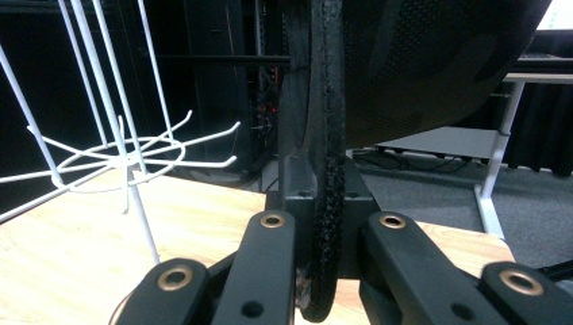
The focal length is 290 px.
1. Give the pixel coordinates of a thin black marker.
thin black marker not visible
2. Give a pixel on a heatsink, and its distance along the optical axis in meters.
not found
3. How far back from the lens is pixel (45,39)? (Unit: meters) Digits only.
1.1
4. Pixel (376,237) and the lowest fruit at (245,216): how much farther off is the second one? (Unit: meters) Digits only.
not visible
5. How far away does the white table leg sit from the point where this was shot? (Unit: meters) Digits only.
1.5
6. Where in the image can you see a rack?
(122,159)
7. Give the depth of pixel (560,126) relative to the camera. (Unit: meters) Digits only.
1.7
